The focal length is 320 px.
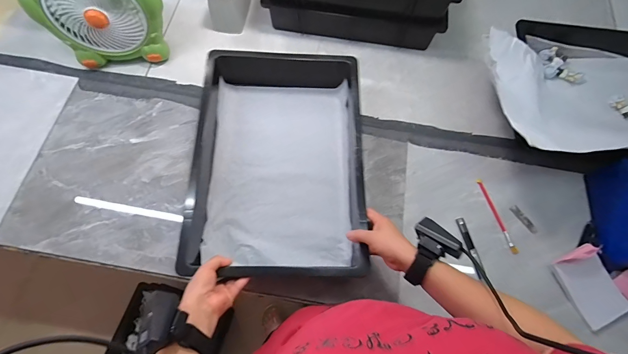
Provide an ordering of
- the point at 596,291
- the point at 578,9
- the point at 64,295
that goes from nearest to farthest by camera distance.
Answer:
the point at 596,291 < the point at 578,9 < the point at 64,295

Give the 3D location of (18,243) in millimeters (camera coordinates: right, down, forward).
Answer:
(-604, 135, 655)

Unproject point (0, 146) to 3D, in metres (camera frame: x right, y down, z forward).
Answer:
(-0.688, -0.066, 0.703)

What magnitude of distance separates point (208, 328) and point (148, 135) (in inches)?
18.95

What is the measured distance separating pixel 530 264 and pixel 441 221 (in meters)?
0.18

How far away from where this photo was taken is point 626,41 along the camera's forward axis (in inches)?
28.33

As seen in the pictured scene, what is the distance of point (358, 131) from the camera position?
2.040ft

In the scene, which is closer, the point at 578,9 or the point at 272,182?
the point at 272,182

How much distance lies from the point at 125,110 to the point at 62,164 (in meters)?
0.18

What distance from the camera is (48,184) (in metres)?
0.69

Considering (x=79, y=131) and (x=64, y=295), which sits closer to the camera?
(x=79, y=131)

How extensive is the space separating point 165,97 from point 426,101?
2.068 feet

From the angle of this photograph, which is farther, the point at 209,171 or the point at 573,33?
the point at 573,33

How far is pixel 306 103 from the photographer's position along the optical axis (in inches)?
28.82

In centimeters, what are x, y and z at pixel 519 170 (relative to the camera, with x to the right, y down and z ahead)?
(44.7, -1.4, 69.6)

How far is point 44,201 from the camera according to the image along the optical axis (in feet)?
2.24

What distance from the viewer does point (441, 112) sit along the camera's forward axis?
2.485 feet

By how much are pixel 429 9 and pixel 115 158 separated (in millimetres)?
763

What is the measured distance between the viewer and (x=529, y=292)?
61.4 centimetres

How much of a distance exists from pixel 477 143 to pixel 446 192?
0.14 m

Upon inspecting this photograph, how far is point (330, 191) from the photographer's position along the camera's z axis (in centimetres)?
66.9

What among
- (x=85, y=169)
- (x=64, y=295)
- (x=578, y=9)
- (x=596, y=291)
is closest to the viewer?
(x=596, y=291)

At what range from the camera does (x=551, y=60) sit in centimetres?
72.8
